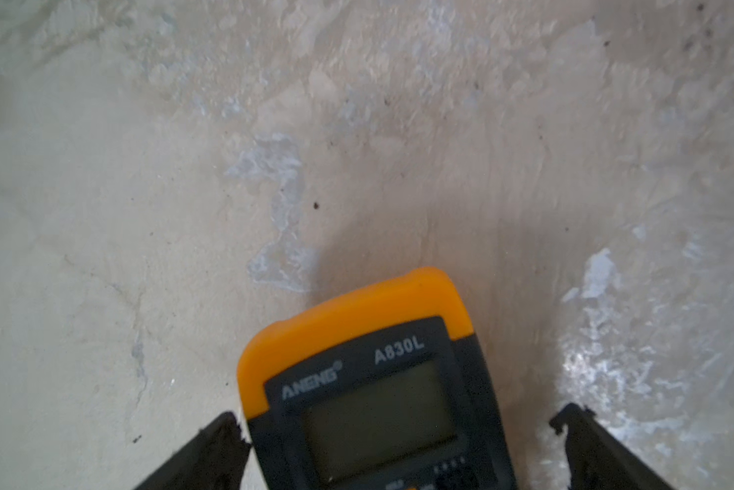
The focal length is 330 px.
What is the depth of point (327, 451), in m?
0.089
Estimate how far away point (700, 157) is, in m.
0.107
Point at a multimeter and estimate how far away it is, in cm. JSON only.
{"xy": [366, 391], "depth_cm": 8.8}
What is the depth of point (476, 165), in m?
0.117
